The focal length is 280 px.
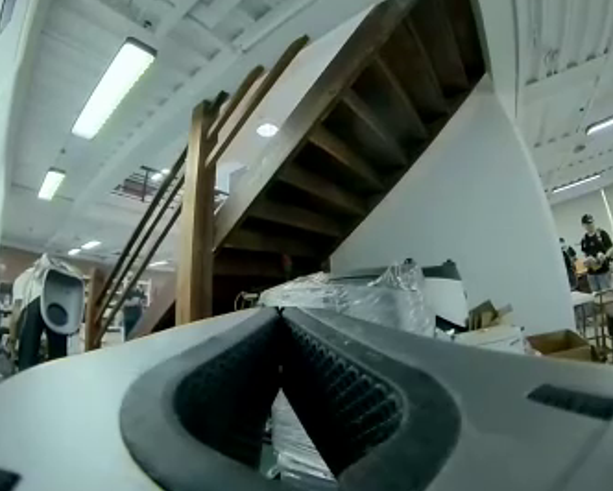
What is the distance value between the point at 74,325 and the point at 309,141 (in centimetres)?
226.5

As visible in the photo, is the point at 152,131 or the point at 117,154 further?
the point at 117,154

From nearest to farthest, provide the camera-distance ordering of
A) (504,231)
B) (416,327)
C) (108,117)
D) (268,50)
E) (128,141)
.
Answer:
1. (416,327)
2. (268,50)
3. (108,117)
4. (504,231)
5. (128,141)

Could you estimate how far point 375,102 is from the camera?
6.408ft

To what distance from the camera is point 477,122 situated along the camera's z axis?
96.55 inches

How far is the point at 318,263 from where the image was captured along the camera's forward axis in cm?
313.5

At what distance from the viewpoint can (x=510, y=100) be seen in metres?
2.545

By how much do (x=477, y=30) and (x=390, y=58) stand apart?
3.238 feet

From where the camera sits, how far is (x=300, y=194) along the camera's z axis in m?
2.451

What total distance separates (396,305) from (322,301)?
341 millimetres

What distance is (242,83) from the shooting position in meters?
1.902

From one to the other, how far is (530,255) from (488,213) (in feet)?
1.777

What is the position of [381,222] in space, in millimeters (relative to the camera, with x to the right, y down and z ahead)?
(770, -222, 2879)

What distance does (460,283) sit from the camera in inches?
83.02

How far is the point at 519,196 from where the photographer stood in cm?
229.5

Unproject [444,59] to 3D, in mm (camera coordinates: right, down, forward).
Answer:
(1226, -1509, 1952)

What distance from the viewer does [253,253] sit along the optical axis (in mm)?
2621

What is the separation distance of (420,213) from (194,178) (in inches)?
82.84

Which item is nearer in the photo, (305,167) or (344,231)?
(305,167)

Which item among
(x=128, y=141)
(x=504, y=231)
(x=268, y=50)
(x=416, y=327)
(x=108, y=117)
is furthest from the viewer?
(x=128, y=141)

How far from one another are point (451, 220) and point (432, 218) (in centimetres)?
17.5

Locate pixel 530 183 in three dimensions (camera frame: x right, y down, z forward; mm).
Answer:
(2103, -468, 2250)

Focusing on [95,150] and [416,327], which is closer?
[416,327]
